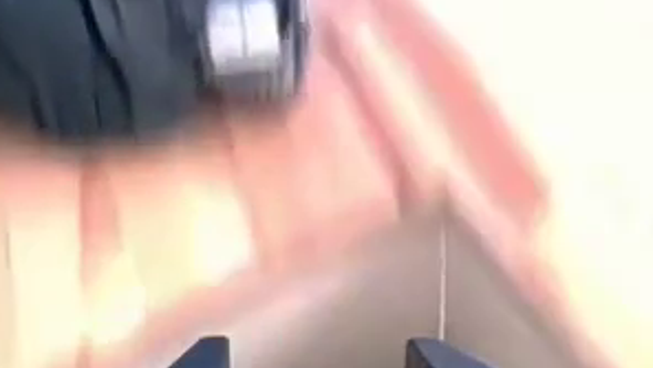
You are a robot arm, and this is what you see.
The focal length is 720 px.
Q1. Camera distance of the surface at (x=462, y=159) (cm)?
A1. Estimated at 49 cm.

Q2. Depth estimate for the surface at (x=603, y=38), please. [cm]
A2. Close to 53 cm.

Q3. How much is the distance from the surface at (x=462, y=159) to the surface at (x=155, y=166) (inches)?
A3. Just about 9 in.

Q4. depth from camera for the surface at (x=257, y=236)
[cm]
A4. That's 47 cm.

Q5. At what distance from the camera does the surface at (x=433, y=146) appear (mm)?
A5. Roughly 495 mm.

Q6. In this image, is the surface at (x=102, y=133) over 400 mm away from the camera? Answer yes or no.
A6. yes

